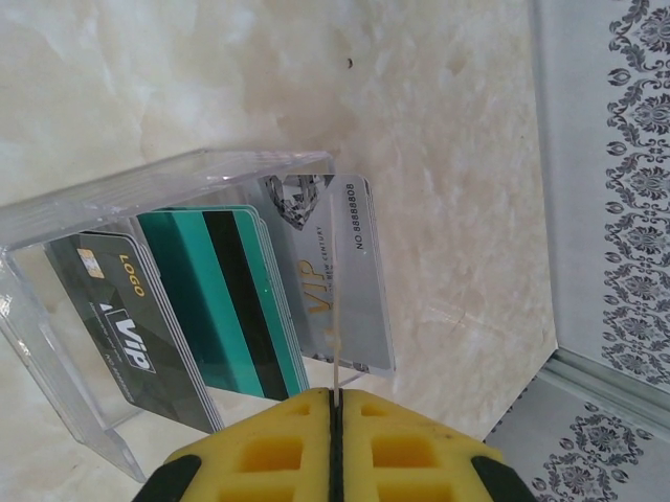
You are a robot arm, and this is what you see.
- Between the silver numbered card at <356, 263> and the surface at <585, 268>, what's the distance? [centimetres] No need to be exact.
- Around 38 cm
- Between the surface at <159, 316> and the surface at <605, 75>, what's the distance? [centimetres] No need to be exact.
- Around 36 cm
- is the silver numbered card at <356, 263> closer than 6.2 cm to the camera
- No
- How far does the camera sit from the surface at <159, 432>? [centimetres] No need to be exact.
- Around 20 cm
- Depth of the surface at <383, 416> from the viewer? [centimetres] No need to be exact.
- Around 8 cm
